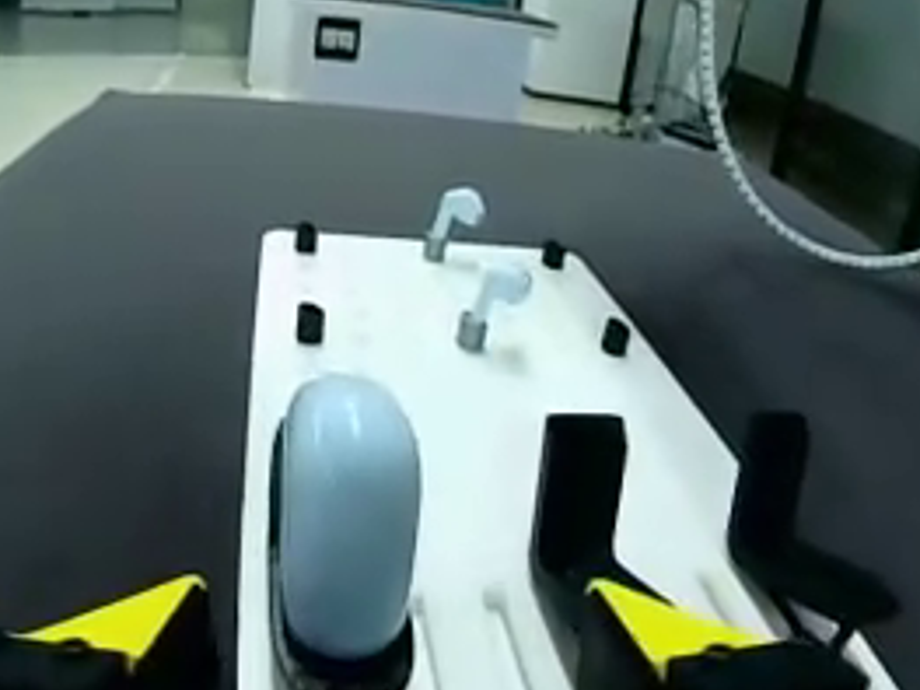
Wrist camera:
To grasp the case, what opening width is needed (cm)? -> 2.4 cm
